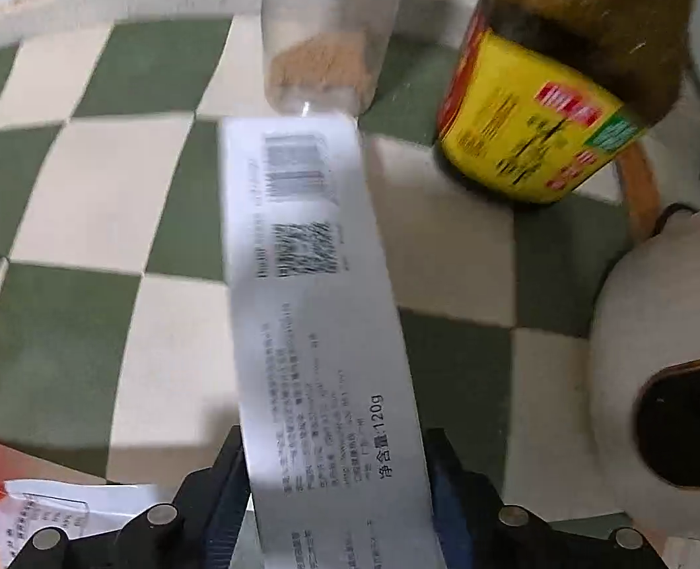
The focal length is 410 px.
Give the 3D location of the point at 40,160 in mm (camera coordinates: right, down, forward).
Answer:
(-137, -62, 139)

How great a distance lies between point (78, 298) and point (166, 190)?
5.2 cm

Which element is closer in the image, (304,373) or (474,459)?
(304,373)

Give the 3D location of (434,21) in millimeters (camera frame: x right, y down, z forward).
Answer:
(48, -150, 191)

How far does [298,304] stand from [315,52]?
3.79 inches

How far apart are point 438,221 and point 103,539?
0.487 feet

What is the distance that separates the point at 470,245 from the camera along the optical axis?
0.502 feet

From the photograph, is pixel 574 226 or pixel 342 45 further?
pixel 574 226

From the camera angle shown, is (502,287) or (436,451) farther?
(502,287)

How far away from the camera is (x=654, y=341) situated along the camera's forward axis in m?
0.121

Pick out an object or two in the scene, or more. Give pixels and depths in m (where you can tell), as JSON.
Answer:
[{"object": "clear jar", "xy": [326, 10]}, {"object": "long white box", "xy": [319, 346], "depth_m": 0.104}, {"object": "brown sauce bottle", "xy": [563, 75]}]

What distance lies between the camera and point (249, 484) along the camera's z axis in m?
0.094

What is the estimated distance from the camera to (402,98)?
0.179m

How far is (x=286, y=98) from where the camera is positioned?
0.519 ft

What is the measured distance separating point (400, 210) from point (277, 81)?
74 millimetres

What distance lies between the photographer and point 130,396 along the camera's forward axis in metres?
0.115

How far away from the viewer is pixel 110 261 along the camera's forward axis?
0.423 feet

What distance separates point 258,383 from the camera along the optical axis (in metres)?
0.098
